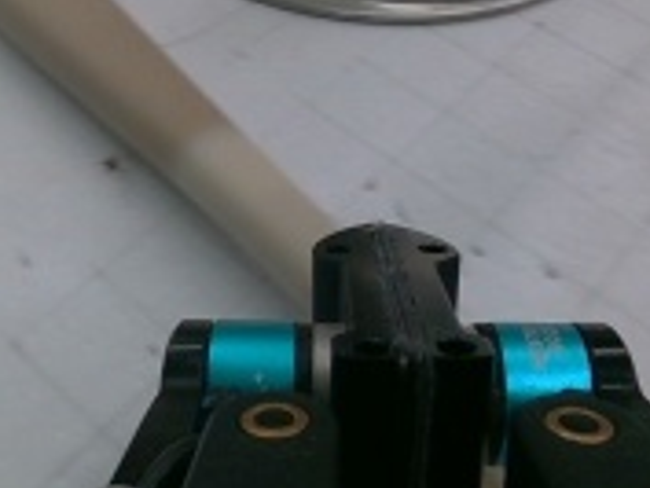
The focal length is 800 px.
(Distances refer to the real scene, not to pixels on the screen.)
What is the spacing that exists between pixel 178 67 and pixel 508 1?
3.26 inches

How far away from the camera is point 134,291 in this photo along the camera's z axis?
5.73 inches

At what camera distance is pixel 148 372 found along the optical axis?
0.136 metres

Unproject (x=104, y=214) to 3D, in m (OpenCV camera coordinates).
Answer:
(-0.043, -0.006, 0.155)

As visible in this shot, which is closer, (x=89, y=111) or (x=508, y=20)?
(x=89, y=111)

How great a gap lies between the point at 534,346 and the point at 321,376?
0.021 metres

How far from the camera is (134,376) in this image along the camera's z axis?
0.136m

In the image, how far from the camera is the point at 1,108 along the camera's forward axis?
170mm

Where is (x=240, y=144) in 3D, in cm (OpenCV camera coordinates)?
(-1.7, -1.9, 15.7)

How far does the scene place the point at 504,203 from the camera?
0.162 metres

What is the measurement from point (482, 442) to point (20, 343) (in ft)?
0.311

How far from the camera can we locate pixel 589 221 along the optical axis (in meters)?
0.161

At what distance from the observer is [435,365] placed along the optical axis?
69 mm

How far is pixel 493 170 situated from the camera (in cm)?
16.7

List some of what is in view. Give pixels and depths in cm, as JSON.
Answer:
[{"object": "handle", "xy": [130, 93], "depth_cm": 16.1}]

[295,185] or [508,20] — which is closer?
[295,185]

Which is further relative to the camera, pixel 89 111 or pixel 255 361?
pixel 89 111

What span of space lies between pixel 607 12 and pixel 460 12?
0.124ft
